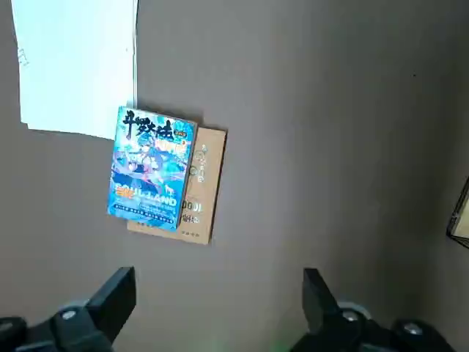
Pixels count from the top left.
Input: Is the book at (154,143) sitting left or right of the fingertips?
Output: Left.
Input: depth from camera for the book at (154,143)
Output: 515 mm.
Input: Report the book at (154,143)'s offset above or below the gripper's aim line in the gripper frame.
Output: 71 mm up.
